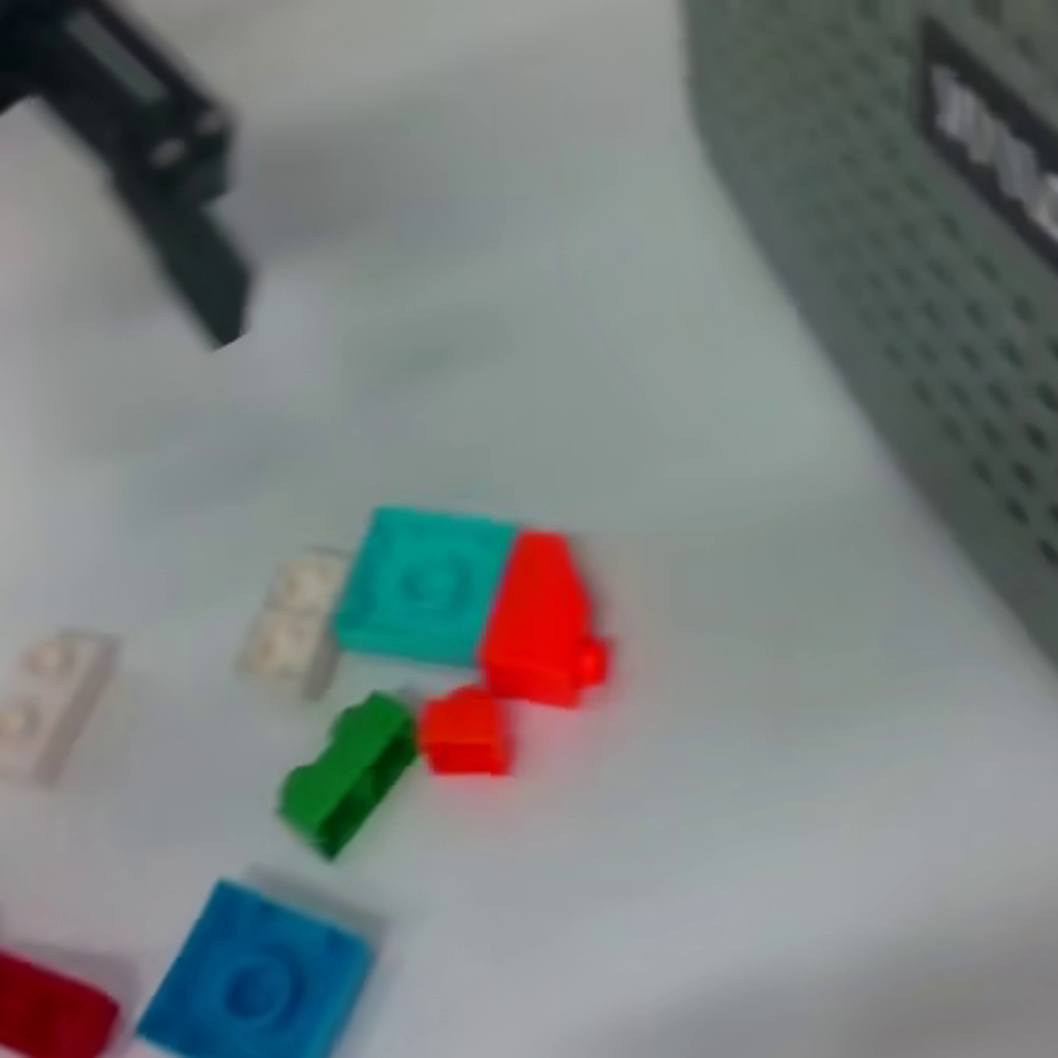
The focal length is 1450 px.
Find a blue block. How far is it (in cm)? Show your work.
Location: (254, 999)
Endpoints: (180, 952), (341, 1032)
Apparent span = sqrt((341 - 180)**2 + (1032 - 952)**2) = 180 px
Actual span ~ 3.3 cm
Depth = focal length * actual span / apparent span = 1450 * 3.3 / 180 = 26.6 cm
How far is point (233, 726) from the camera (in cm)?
29.9
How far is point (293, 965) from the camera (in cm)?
26.0
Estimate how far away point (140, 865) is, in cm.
28.6
